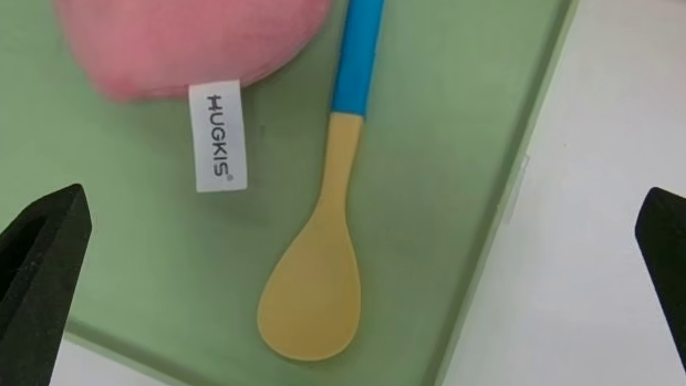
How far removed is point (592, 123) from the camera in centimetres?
30.7

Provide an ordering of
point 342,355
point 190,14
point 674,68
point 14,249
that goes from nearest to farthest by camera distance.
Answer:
point 14,249 < point 190,14 < point 342,355 < point 674,68

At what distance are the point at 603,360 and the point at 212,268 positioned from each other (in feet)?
0.532

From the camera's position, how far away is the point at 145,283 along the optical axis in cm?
30.7

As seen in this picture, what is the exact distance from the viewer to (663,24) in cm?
31.6

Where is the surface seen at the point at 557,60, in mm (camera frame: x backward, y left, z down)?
(-308, -88, -54)

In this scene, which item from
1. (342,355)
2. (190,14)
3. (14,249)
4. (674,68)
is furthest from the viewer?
(674,68)

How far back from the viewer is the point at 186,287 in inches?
11.98

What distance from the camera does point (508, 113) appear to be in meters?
0.310

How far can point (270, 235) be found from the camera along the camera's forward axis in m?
0.307

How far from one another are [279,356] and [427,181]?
9.6 centimetres

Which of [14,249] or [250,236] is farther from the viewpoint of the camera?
[250,236]

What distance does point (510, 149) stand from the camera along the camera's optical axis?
0.305 meters

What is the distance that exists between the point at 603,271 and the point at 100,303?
0.692 ft

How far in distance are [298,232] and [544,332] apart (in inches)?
4.24

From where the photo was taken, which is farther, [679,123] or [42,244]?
[679,123]

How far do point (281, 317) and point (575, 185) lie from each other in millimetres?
132

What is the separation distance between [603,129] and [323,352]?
14.7 cm

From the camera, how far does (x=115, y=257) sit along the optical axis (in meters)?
0.311

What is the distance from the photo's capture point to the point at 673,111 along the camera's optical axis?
1.001ft

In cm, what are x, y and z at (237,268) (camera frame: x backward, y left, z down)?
(-30.4, 4.6, 3.3)

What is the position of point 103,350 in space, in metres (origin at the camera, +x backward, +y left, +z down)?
(-0.297, 0.103, 0.067)

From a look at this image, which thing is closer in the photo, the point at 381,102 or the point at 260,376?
the point at 260,376
